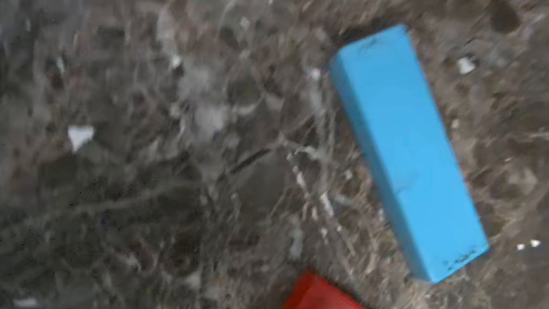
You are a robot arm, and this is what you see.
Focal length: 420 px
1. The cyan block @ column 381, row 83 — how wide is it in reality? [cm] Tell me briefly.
The cyan block @ column 381, row 83 is roughly 3 cm across.
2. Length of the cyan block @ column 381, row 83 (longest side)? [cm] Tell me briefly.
The estimate for the length of the cyan block @ column 381, row 83 is 9 cm.
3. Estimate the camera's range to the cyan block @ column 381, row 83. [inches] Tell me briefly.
The cyan block @ column 381, row 83 has a depth from the camera of 6 in.
